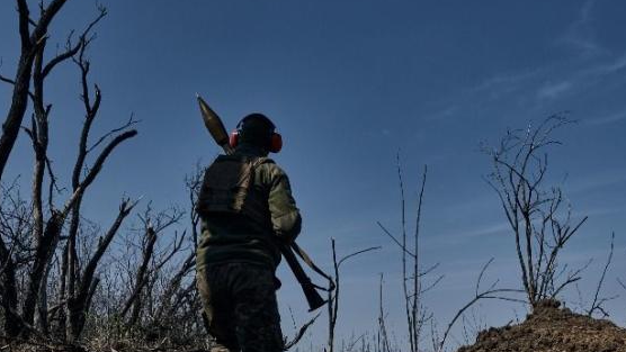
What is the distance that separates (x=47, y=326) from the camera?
8.54 meters

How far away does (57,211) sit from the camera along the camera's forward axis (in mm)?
8299

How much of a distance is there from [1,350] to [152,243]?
4.51 m

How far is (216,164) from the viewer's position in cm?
547

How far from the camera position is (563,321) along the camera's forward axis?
5.52 meters

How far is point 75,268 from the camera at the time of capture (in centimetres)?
926

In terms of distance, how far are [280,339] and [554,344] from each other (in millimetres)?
1802

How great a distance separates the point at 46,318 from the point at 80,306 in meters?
0.47

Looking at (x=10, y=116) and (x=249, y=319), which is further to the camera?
(x=10, y=116)

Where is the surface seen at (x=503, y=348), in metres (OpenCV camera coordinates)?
(1.29, 1.18, 5.35)

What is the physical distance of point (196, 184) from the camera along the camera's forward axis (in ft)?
41.8

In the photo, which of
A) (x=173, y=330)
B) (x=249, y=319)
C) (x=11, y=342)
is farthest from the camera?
(x=173, y=330)

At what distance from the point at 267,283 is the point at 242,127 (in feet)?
4.15

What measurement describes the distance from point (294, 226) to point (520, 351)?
1.72 meters

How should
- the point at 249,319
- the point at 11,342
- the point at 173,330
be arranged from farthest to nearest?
the point at 173,330, the point at 11,342, the point at 249,319

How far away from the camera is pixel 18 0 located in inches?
306

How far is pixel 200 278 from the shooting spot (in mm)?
5320

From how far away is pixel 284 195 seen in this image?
5.26 m

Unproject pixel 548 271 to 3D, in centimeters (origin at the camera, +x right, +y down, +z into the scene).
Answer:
(236, 97, 796)

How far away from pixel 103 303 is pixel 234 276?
8.62m

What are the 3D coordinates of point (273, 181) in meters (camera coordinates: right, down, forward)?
(-0.28, 0.04, 5.33)

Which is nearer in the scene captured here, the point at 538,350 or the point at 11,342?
the point at 538,350

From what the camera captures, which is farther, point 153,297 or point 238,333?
point 153,297
